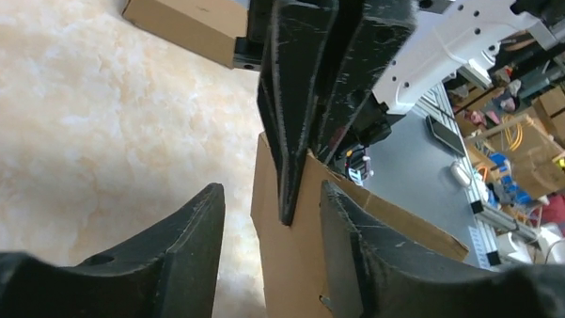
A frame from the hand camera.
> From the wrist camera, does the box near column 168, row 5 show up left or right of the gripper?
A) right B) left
B
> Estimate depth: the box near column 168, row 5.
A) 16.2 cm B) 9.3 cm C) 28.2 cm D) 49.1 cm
D
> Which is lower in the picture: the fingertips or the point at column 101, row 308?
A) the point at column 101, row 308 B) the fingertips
A
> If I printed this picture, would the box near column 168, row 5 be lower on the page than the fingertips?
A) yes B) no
B
